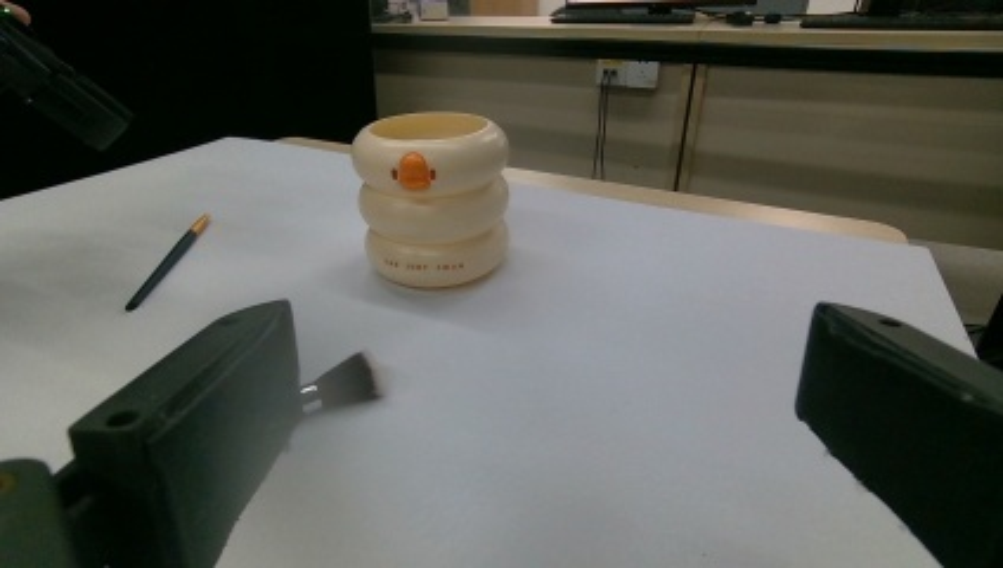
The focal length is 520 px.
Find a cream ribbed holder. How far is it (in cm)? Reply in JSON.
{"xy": [429, 157], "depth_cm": 30.0}
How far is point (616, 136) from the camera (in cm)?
157.8
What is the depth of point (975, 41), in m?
0.926
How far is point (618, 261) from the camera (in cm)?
38.0
